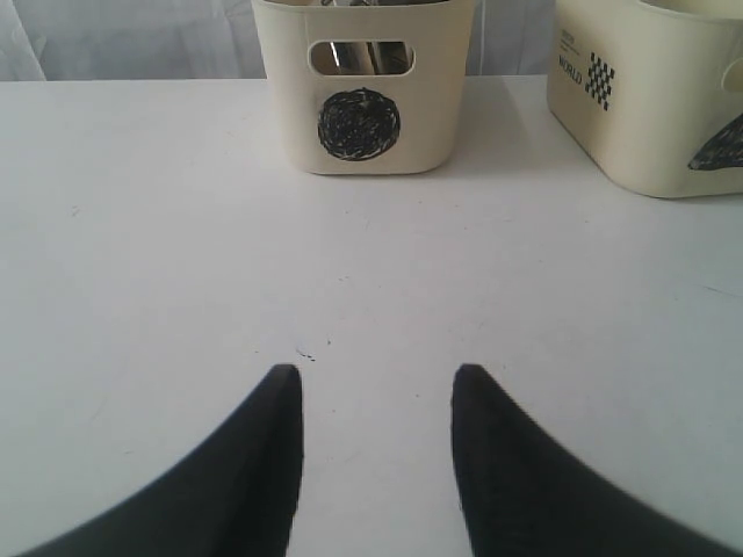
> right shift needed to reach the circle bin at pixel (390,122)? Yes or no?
Yes.
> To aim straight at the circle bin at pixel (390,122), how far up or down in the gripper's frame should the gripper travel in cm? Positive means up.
0.9
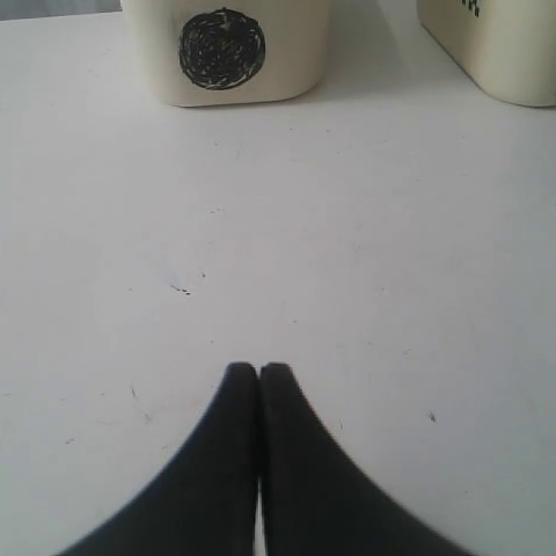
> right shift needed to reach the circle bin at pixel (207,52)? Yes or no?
No.
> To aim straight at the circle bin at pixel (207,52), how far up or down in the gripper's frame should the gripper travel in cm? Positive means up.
6.1
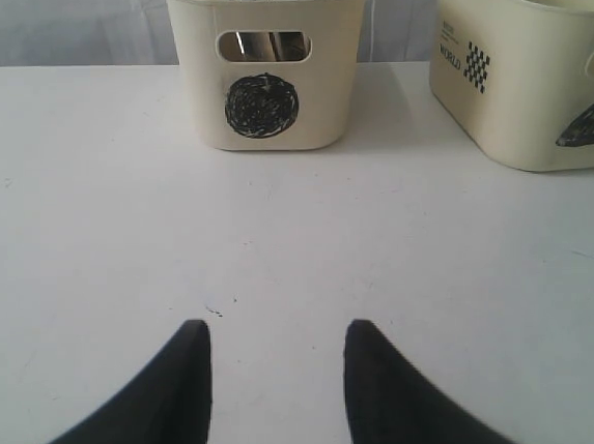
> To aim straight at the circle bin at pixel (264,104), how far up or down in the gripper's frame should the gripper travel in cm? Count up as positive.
0.9
